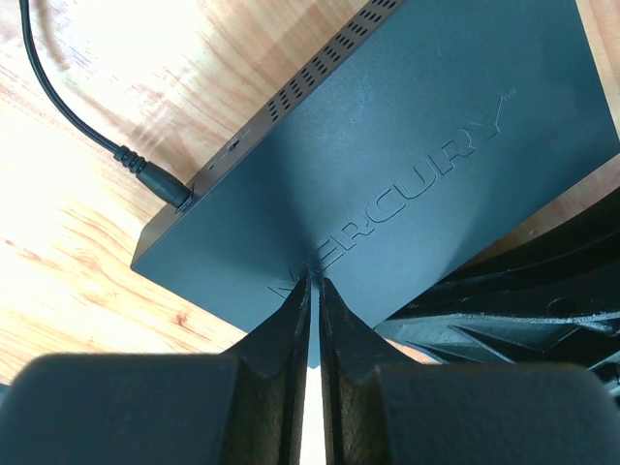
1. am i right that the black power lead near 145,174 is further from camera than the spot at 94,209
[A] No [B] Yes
[A] No
